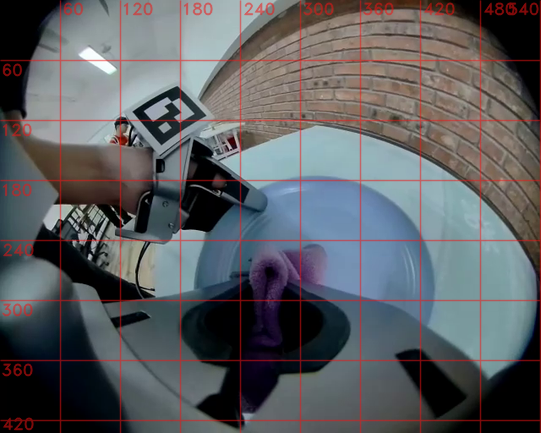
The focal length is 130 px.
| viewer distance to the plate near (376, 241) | 12.9 centimetres |
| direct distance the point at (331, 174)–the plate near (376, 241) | 16.9 centimetres |
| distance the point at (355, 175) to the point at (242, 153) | 35.7 centimetres |
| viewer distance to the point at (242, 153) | 41.9 centimetres |
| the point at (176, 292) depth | 13.7 centimetres |
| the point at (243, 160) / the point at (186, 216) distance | 29.6 centimetres |
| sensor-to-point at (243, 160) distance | 36.6 centimetres |
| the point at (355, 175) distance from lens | 23.2 centimetres |
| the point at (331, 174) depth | 24.9 centimetres |
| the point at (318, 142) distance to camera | 37.7 centimetres |
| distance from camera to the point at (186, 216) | 11.9 centimetres |
